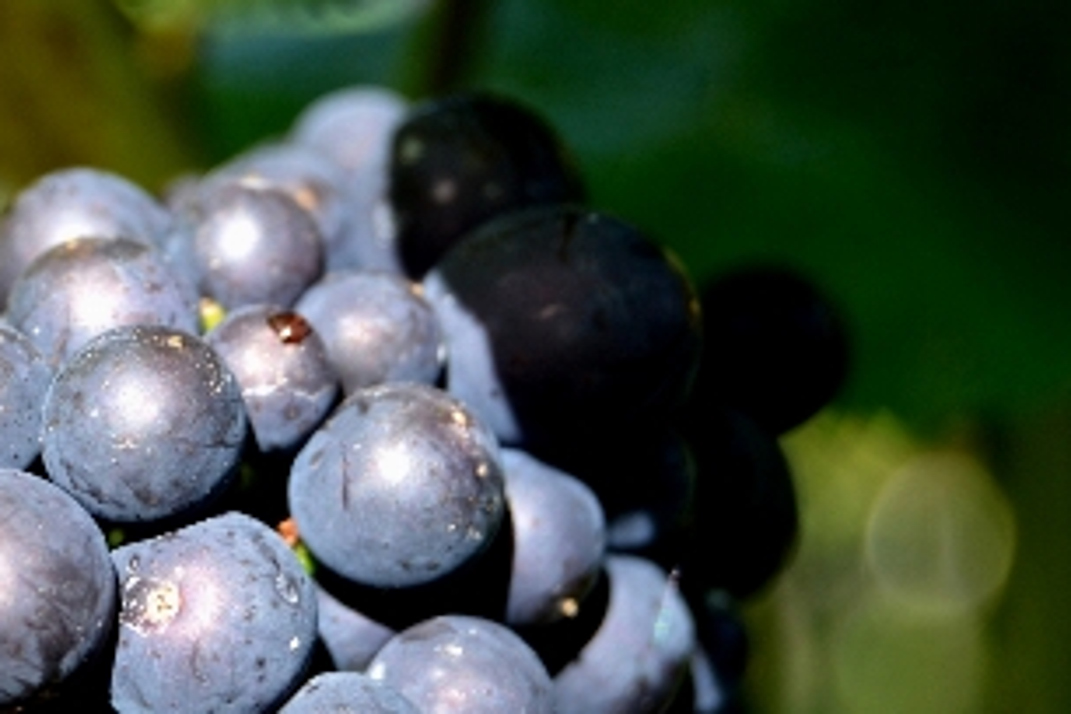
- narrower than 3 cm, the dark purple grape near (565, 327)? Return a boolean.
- True
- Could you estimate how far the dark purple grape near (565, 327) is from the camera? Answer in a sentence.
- The depth is 18.1 cm.
